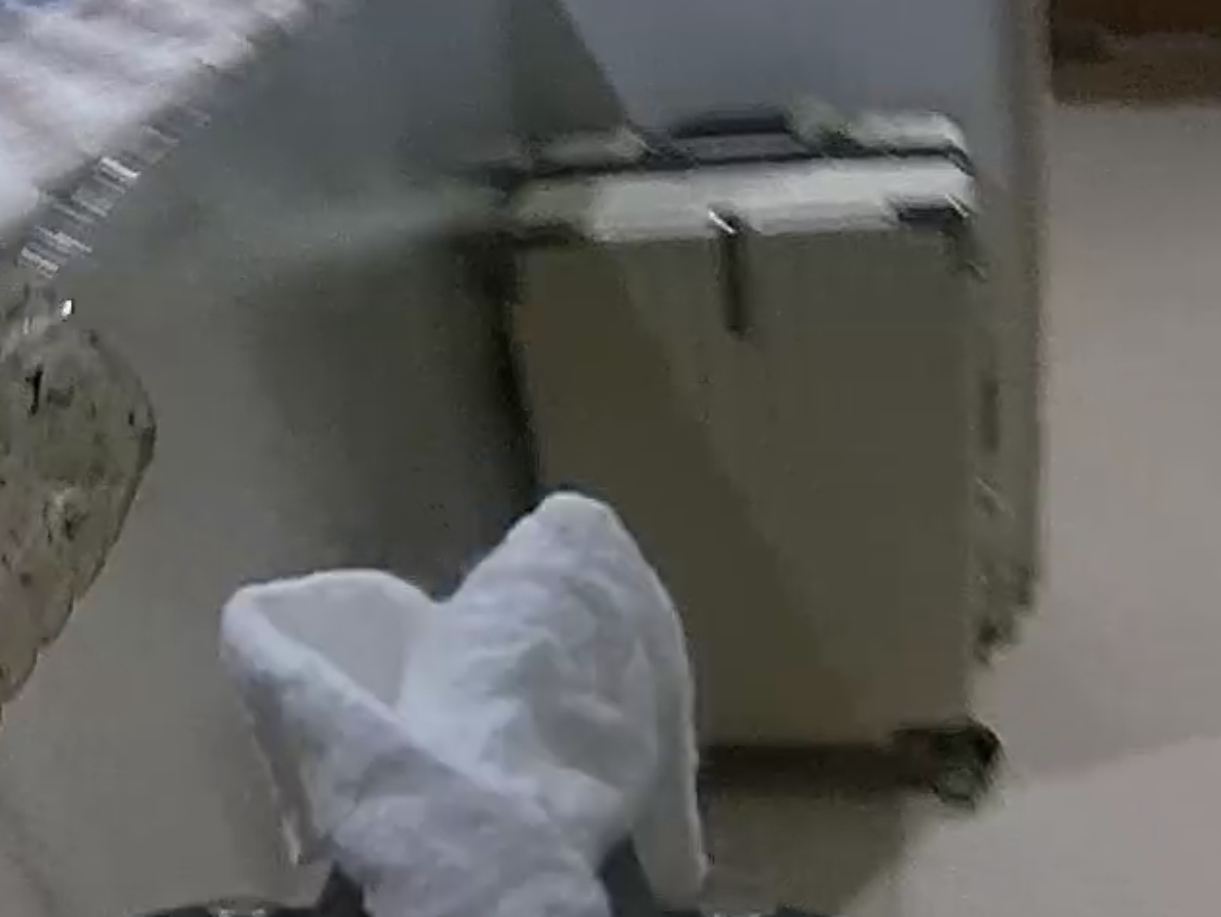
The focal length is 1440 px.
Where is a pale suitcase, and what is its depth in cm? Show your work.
Position in the image: (752, 353)
Opposite edges: (539, 476), (980, 451)
Span in pixels = √((980 - 539)² + (476 - 451)²) = 442 px
Real span ≈ 34.2 cm
Depth = focal length · real span / span in pixels = 1440 · 34.2 / 442 = 111.4 cm
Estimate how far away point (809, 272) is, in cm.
98.6
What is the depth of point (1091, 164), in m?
2.431
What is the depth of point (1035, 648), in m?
1.352
